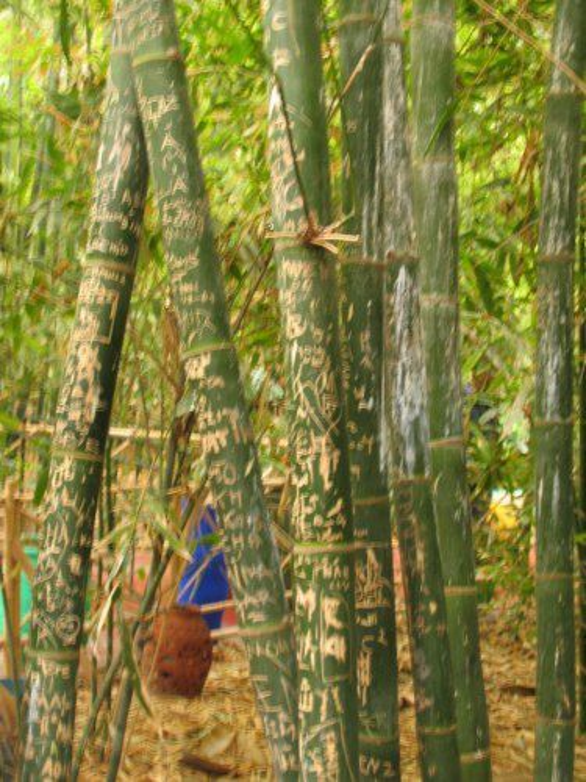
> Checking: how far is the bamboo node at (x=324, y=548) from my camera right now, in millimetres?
~2989mm
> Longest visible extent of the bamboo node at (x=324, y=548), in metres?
~0.107m
